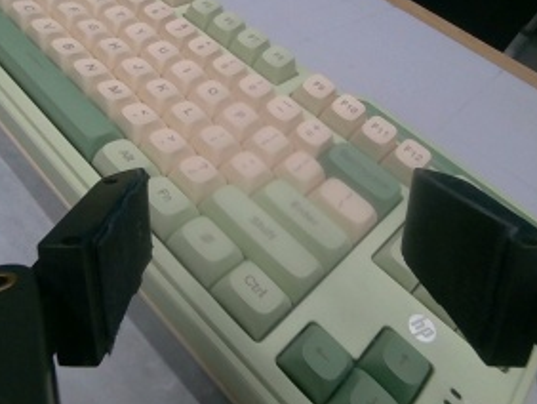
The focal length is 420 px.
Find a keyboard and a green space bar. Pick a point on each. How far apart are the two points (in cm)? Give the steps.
Keyboard: at (126, 77), depth ~ 19.3 cm
Green space bar: at (67, 107), depth ~ 17.1 cm
Difference in the image plane ~ 2.6 cm
Depth difference = 19.3 - 17.1 = 2.2 cm
Straight-line distance = sqrt(difference in the image plane**2 + depth difference**2) = sqrt(2.6**2 + 2.2**2) = 3.4 cm
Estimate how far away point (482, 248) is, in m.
0.075
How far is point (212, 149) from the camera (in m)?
0.173
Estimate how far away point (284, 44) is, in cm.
30.9
